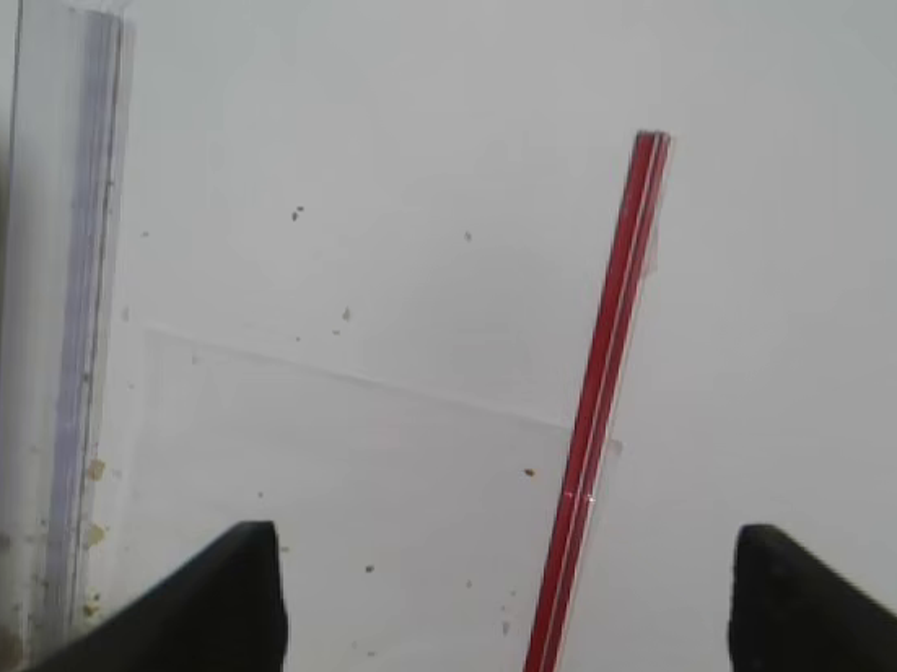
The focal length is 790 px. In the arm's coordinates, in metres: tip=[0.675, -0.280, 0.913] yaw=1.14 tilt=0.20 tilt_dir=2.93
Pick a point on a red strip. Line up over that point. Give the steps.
Red strip: pixel (632, 235)
Going straight down, the gripper lands at: (524, 388)
Error right in the image ≈ 0.032 m
Error up in the image ≈ 0.049 m
Image right, in the arm's axes = (cos(yaw), sin(yaw)) = (cos(1.14), sin(1.14)) = (0.418, 0.909)
Image up, in the arm's axes = (-sin(yaw), cos(yaw)) = (-0.909, 0.418)
Move = error right × image right + error up × image up = 0.032 × (0.418, 0.909) + 0.049 × (-0.909, 0.418) = (-0.031, 0.050) m
Target = tip + move = (0.675, -0.280) + (-0.031, 0.050) = (0.644, -0.230) m
Length of the move = √((-0.031)² + 0.050²) = 0.059 m
Already lined up (within 0.02 m)? 0.059 ≥ 0.02, so no
